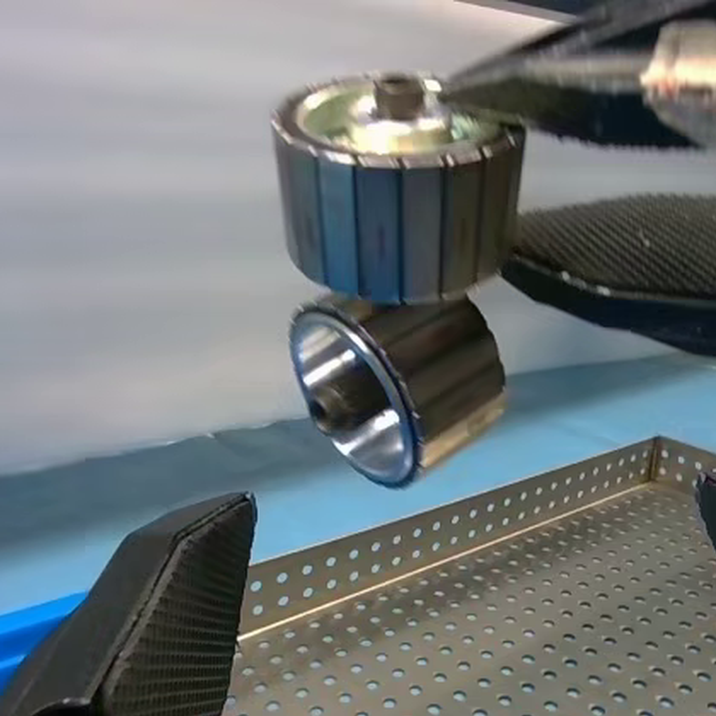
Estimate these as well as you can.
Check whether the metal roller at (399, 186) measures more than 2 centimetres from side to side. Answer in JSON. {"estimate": true}
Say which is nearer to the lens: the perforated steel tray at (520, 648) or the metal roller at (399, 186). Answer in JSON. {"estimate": "metal roller"}
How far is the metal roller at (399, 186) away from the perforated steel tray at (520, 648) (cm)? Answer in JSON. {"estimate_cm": 30.6}
